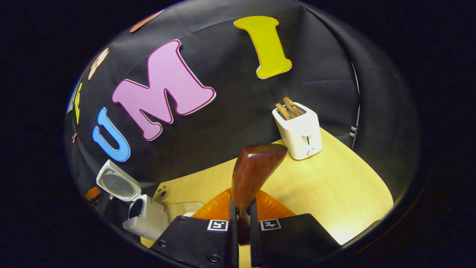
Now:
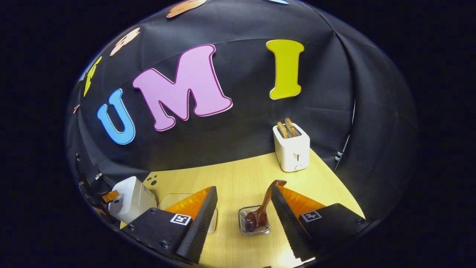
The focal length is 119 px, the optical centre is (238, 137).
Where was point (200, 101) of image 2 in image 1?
[180, 98]
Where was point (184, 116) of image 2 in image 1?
[168, 119]
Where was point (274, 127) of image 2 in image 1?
[274, 110]
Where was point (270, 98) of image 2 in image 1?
[259, 78]
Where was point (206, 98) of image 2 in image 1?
[185, 94]
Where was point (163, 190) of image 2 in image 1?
[172, 200]
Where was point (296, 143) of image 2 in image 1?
[302, 122]
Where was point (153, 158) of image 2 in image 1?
[155, 169]
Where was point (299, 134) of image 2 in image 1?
[304, 112]
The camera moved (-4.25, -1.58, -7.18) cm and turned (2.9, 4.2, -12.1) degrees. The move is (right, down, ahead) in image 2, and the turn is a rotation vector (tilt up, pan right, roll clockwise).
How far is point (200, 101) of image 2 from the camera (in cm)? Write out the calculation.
Same point in image 1: (180, 98)
Lens distortion: too large to triangulate
Depth by eye ≈ 40.4 cm
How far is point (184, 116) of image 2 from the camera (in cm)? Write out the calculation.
Same point in image 1: (168, 119)
Lens distortion: too large to triangulate
Depth by eye ≈ 43.2 cm
